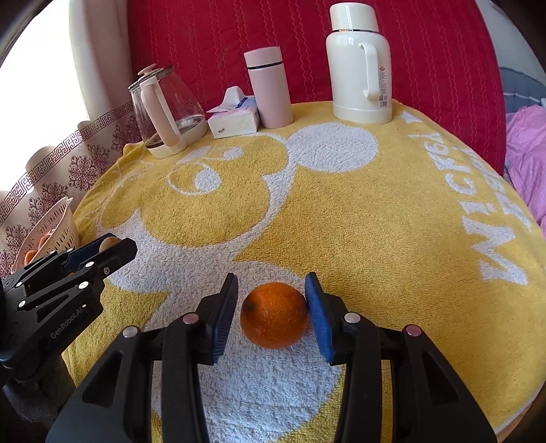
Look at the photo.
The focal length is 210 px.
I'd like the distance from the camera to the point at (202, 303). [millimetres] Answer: 88
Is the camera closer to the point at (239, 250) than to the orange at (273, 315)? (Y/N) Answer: N
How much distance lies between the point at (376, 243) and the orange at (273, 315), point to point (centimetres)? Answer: 10.8
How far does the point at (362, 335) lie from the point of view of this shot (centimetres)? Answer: 6.4
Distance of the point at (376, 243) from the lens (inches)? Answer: 6.0
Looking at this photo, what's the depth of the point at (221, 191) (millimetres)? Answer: 243
